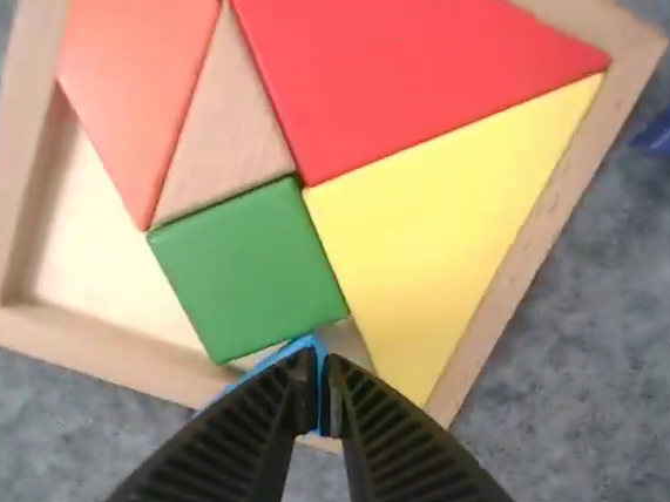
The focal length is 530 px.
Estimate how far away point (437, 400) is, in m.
0.135
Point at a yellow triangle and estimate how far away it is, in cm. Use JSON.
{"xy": [419, 228], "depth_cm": 11.9}
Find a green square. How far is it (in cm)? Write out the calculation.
Pixel: (244, 263)
Opposite edges: (180, 300), (320, 245)
Size in pixels = √((320 − 180)² + (300 − 245)²) = 150 px
Actual size ≈ 3.4 cm
Distance from the camera = focal length × actual size / size in pixels = 530 × 3.4 / 150 = 12.0 cm
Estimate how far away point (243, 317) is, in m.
0.122
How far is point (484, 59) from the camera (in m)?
0.107
